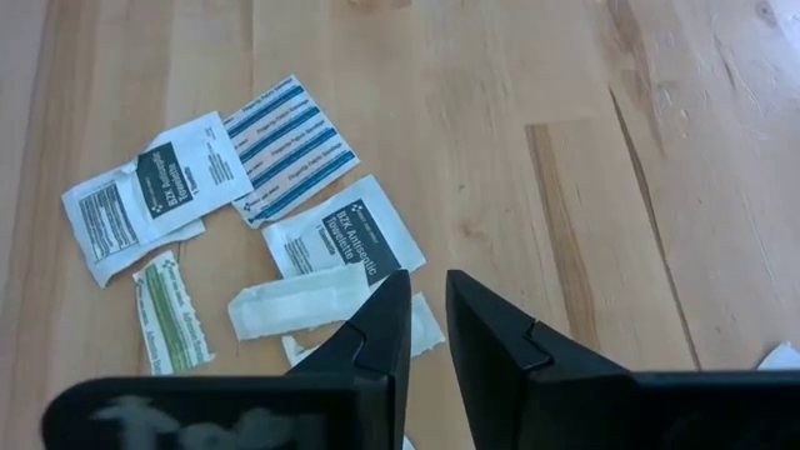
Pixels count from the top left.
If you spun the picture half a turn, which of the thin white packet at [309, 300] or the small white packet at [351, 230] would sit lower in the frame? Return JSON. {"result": "the small white packet"}
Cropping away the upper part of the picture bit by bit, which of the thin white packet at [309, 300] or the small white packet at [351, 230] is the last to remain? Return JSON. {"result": "the thin white packet"}
